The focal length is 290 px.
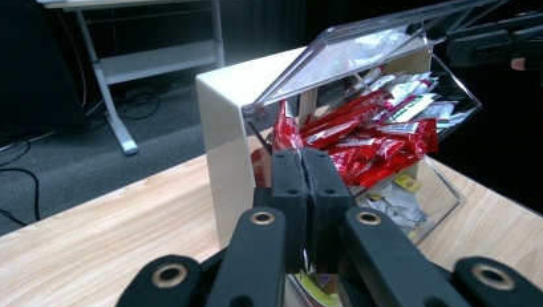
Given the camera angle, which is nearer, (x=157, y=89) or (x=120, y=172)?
(x=120, y=172)

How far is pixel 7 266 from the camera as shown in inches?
13.99

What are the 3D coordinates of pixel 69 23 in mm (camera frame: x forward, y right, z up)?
(1569, -1109, 715)

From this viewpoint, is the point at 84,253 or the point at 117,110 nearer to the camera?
the point at 84,253

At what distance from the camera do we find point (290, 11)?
2409 mm

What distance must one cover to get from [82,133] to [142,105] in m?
0.416

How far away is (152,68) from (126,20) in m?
0.321

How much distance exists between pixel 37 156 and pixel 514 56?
1.923m

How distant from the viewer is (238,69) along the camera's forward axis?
0.782 feet

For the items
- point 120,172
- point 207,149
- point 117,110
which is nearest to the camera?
point 207,149

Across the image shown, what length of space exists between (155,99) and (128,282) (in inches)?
74.62

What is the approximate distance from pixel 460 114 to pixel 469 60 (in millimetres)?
62

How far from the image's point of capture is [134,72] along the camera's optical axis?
169.2 centimetres

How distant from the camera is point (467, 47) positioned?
24.9 centimetres

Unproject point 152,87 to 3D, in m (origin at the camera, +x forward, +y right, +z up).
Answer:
(2.160, -0.899, 0.499)

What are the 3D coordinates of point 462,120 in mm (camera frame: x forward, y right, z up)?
(279, 185, 32)

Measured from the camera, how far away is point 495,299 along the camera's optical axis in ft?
0.161

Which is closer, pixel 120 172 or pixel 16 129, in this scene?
pixel 120 172

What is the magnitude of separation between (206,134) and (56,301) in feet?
0.905

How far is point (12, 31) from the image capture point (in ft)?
3.915

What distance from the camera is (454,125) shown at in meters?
0.272

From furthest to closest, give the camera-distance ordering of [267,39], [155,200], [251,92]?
[267,39] → [155,200] → [251,92]

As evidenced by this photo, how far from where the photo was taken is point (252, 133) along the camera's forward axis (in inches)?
7.94
